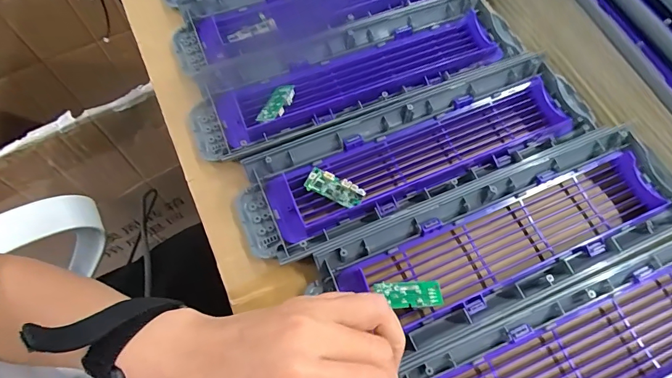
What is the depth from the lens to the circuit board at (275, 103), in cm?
32.5
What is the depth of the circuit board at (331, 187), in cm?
30.2
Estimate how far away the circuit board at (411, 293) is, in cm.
26.8
